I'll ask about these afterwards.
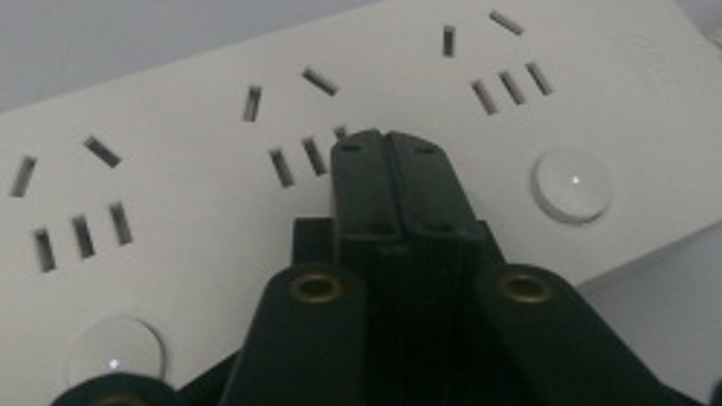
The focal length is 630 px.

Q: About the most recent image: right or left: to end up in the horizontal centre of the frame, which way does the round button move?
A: Left.
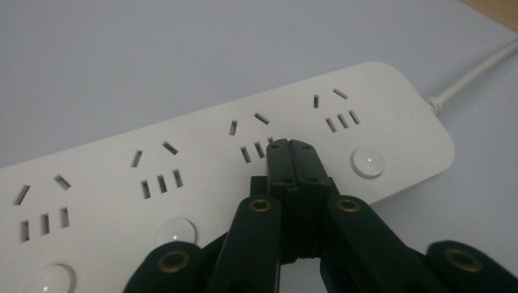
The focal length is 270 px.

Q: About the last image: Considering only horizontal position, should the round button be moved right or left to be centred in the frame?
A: Left.
